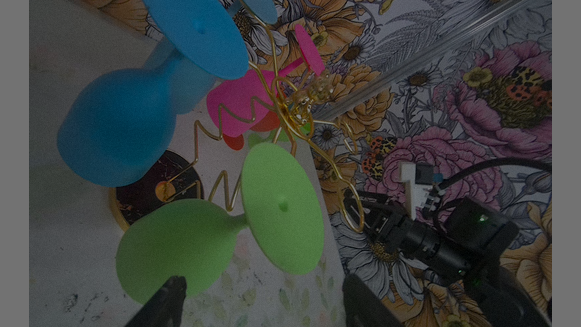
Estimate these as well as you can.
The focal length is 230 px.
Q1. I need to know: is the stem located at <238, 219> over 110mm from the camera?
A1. Yes

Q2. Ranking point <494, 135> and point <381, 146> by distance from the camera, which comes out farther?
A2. point <381, 146>

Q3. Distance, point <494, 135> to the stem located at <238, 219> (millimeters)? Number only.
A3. 826

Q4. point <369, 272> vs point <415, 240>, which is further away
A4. point <369, 272>

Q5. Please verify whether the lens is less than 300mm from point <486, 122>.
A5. No

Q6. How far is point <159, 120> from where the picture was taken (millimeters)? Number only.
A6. 171

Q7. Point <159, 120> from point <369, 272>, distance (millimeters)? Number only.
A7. 859

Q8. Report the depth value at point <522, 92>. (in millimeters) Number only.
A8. 690

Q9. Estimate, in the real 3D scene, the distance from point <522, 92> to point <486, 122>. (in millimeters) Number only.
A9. 97

